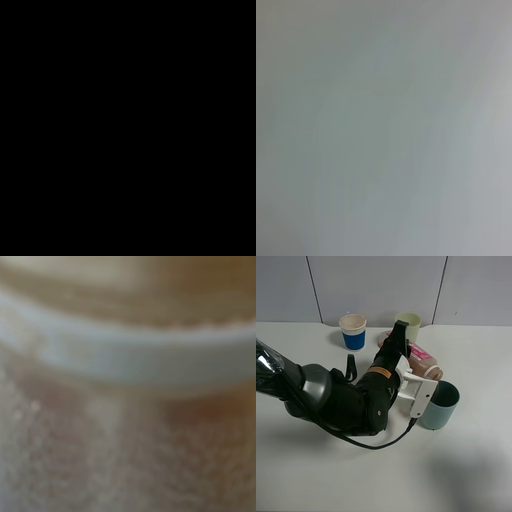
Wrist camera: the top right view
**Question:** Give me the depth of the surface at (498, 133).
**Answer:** ~37.9 cm

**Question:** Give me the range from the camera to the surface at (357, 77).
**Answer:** ~39.2 cm

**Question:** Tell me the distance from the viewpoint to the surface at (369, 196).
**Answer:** ~33.2 cm

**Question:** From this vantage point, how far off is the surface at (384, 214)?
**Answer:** ~32.6 cm

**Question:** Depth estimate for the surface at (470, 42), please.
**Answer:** ~43.3 cm

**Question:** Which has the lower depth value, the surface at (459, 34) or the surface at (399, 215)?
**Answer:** The surface at (399, 215)

